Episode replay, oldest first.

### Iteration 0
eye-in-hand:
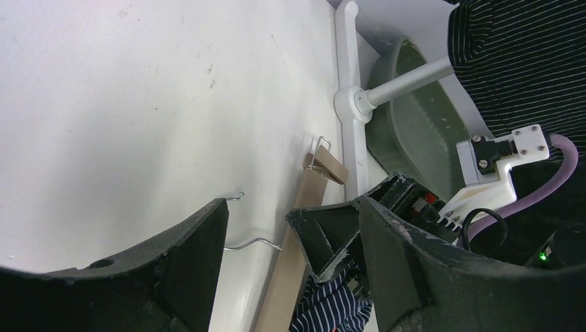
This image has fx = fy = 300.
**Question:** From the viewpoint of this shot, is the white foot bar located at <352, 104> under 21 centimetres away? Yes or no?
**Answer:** no

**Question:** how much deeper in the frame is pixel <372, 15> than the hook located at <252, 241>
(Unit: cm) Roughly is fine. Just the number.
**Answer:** 23

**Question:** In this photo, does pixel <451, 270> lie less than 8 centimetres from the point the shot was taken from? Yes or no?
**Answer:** yes


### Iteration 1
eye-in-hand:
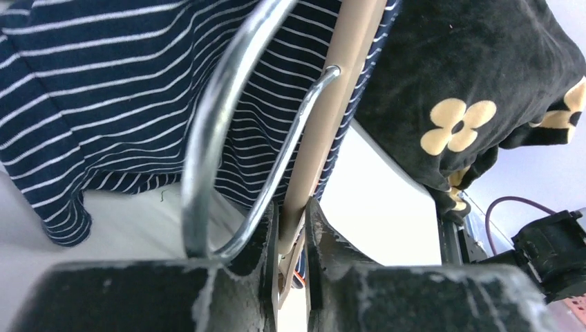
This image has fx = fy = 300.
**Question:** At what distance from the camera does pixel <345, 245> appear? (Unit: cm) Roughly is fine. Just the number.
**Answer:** 9

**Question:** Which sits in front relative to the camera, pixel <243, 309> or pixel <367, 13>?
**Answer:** pixel <243, 309>

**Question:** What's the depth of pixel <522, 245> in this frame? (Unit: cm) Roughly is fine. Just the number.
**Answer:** 40


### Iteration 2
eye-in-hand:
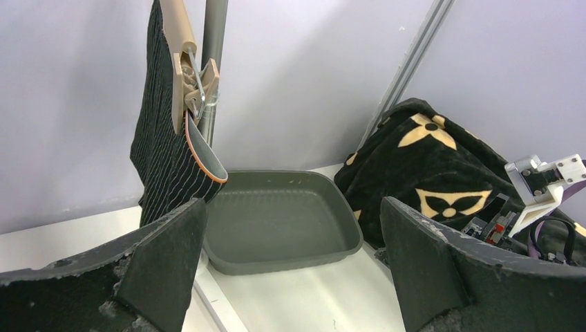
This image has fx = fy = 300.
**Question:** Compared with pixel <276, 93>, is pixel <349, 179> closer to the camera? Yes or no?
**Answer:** no

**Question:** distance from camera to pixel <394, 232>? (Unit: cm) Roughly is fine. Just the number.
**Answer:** 13

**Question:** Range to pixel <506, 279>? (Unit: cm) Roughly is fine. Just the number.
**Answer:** 6

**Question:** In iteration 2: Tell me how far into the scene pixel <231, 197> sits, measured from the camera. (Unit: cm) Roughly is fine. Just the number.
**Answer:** 72

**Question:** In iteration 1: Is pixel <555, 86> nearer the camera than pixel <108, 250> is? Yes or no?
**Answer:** no

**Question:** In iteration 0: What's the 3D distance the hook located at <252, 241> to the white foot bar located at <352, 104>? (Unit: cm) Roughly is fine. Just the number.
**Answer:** 23

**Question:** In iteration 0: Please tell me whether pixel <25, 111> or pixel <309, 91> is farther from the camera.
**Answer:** pixel <309, 91>

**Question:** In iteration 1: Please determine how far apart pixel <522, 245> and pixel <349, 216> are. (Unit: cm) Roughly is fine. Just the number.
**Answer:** 27

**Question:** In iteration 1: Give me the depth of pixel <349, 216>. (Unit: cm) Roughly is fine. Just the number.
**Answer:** 32

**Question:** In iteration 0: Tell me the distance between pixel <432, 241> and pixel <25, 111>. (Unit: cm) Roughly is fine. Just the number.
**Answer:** 24

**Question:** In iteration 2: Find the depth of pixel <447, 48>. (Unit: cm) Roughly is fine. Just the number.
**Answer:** 73

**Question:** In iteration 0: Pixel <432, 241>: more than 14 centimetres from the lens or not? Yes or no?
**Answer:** no

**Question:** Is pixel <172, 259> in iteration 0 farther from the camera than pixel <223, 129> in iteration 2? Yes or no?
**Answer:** no

